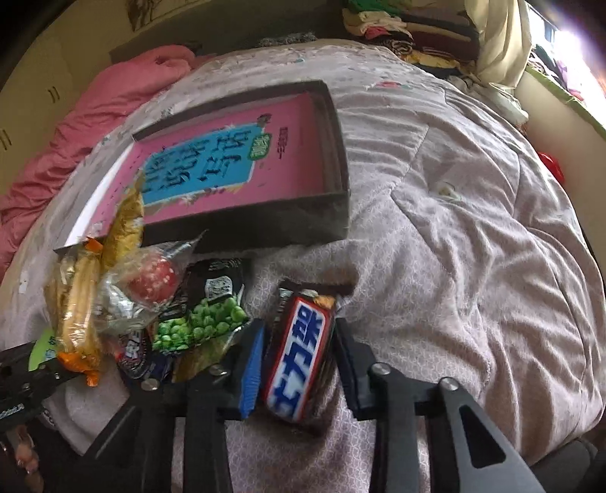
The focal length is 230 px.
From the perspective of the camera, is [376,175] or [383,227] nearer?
[383,227]

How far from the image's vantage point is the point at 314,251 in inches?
5.34

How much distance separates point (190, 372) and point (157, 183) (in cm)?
19.6

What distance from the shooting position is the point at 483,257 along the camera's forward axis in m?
0.118

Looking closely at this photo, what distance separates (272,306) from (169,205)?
0.133 meters

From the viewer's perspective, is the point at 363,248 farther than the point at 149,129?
No

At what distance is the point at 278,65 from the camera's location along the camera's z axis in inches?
18.13

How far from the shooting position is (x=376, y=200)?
15.2 cm

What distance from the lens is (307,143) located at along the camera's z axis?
185 mm

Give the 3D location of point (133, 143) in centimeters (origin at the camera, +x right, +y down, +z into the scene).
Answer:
(-26.4, -19.3, 26.0)

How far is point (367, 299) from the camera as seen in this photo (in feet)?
0.367

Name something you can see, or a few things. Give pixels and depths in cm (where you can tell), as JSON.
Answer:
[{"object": "pink blanket", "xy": [94, 113]}, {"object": "red sweet", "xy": [157, 283], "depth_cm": 9.7}, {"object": "green-pea pack", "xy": [200, 322], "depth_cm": 9.3}, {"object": "mauve quilt", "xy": [473, 227], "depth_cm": 12.9}, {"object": "box", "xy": [246, 227], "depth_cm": 12.6}]

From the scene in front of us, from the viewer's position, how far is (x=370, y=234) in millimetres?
135

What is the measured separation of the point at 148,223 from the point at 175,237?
0.021 metres

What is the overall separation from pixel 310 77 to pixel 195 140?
287 mm

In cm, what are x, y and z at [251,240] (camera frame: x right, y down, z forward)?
(-2.9, -1.5, 13.7)

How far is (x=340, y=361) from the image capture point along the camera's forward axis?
0.294 feet
